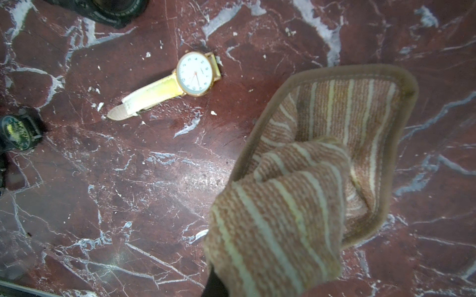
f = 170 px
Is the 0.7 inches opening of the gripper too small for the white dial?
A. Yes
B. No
A
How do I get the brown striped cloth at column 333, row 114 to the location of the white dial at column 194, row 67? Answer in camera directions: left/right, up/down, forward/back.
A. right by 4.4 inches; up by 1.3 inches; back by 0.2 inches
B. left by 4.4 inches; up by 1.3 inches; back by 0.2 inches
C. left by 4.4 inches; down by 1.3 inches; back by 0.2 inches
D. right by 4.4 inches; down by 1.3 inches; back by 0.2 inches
B
